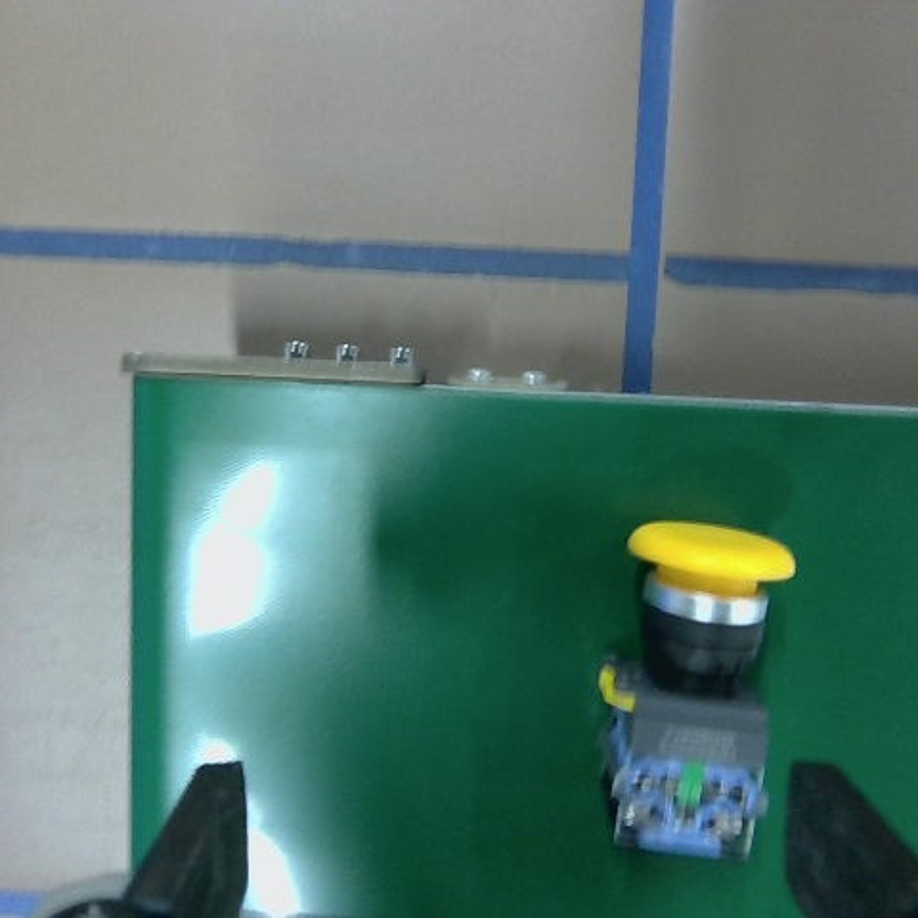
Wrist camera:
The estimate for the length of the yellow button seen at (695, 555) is 42 mm.
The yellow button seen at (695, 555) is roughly 18 mm across.
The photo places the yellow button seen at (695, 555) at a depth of 228 mm.
